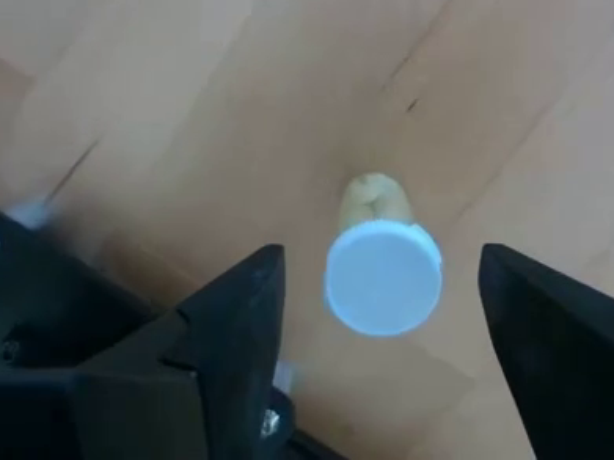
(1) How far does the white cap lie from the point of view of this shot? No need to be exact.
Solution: 4 inches
